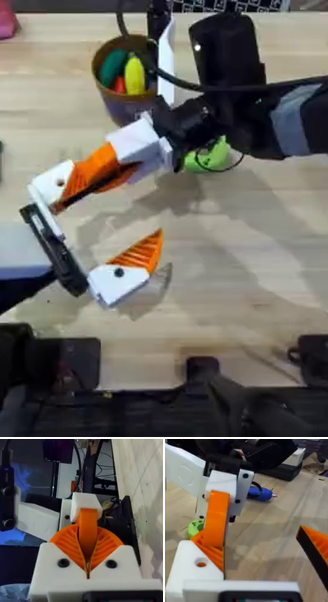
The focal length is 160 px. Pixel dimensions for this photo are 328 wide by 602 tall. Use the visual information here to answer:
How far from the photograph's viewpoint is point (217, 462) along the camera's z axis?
0.21 m

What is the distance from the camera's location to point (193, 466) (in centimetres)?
23.8

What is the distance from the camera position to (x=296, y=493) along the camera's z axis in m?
0.70

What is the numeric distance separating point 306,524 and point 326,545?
396 mm

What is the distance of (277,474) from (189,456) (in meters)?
0.62

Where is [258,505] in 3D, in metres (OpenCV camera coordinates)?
(0.040, -0.053, 0.585)

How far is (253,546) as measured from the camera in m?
0.41

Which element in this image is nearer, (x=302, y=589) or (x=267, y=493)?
(x=302, y=589)

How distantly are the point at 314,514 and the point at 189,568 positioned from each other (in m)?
0.55

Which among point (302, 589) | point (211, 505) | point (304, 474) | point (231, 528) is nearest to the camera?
point (211, 505)

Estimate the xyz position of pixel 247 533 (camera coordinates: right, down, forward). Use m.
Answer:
(0.001, 0.036, 0.449)

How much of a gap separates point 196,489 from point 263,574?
0.22 metres

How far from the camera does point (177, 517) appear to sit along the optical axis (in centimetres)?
46.7

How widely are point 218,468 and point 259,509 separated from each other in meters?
0.36

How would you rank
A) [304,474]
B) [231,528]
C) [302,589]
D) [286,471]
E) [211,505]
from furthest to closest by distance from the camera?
[304,474]
[286,471]
[231,528]
[302,589]
[211,505]

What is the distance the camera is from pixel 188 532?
0.39 m

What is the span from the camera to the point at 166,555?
0.35 metres

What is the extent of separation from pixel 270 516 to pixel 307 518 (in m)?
0.12

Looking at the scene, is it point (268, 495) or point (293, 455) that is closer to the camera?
point (268, 495)

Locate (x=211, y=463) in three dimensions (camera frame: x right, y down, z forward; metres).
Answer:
(-0.047, -0.075, 0.213)

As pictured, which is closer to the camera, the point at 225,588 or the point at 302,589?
the point at 225,588

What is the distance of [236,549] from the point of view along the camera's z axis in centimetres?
39.7

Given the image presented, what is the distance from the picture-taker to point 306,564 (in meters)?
0.39
